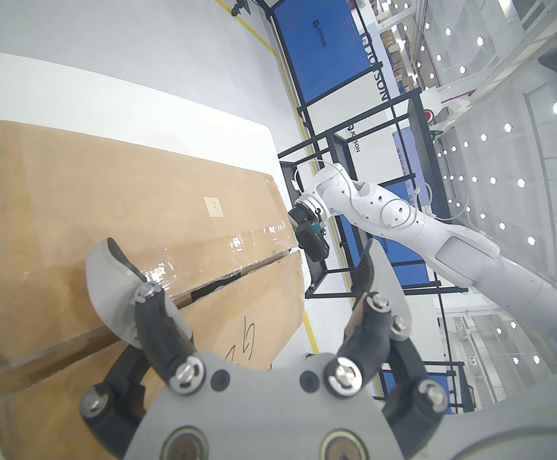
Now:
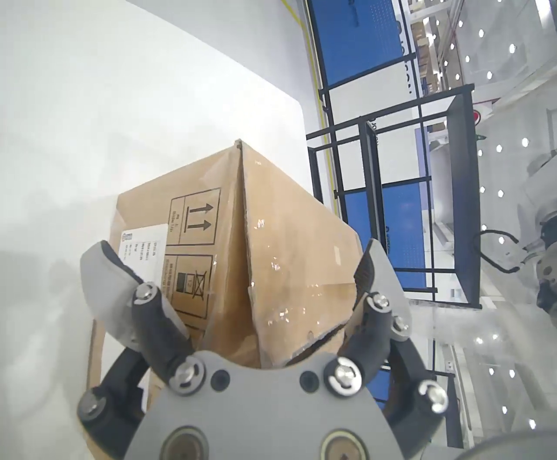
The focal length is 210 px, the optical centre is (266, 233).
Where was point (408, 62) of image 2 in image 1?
[376, 71]
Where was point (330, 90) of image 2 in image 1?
[308, 107]
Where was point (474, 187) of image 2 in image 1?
[439, 181]
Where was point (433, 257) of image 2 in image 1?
hidden
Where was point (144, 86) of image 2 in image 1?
[129, 142]
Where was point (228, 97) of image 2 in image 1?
[198, 137]
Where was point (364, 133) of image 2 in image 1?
[333, 145]
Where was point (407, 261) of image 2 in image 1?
[408, 257]
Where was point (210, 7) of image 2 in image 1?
[186, 51]
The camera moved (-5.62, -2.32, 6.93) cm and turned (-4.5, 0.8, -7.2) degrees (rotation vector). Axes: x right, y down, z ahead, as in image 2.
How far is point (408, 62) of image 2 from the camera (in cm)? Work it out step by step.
In image 1: (376, 71)
Lens distortion: too large to triangulate
Depth by eye ≈ 213.2 cm
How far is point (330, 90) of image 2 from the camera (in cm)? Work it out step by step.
In image 1: (308, 107)
Lens distortion: small
With the camera's turn undone = (308, 107) rotated by (4.5, -0.8, 7.2) degrees = (324, 90)
Parallax in x = 324 - 330 = -6 px, too small to triangulate
Depth by eye ≈ 262.0 cm
